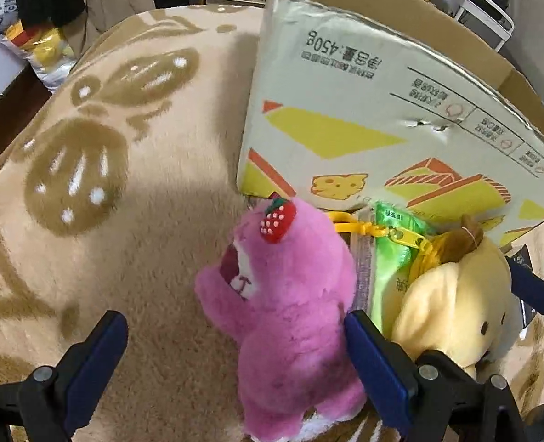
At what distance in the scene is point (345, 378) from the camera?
101mm

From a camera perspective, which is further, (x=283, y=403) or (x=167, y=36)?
(x=167, y=36)

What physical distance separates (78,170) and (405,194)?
20.7 centimetres

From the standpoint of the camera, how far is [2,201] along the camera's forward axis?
0.136m

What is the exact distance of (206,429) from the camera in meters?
0.111

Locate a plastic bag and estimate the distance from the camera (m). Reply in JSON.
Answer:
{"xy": [28, 42], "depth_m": 0.447}

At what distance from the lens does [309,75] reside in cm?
8.5

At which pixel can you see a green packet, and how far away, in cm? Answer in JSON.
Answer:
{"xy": [391, 248], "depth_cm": 13.1}

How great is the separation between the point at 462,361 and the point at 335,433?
8.1cm

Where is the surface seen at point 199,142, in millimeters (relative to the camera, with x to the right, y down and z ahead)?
(-48, -53, 180)

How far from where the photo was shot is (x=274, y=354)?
9.6 centimetres

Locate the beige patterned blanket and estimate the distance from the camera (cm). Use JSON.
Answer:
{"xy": [148, 212], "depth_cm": 15.5}

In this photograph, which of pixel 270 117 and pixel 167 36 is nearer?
pixel 270 117

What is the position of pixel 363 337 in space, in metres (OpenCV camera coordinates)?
(0.034, 0.041, 0.092)

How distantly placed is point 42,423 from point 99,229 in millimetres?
130

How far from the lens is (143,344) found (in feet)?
0.405

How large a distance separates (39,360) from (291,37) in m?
0.199

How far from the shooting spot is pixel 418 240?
0.423 ft

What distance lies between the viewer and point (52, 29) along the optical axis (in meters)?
0.467

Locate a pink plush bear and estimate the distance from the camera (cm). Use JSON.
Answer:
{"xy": [286, 317], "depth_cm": 10.3}

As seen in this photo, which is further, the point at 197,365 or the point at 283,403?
the point at 197,365
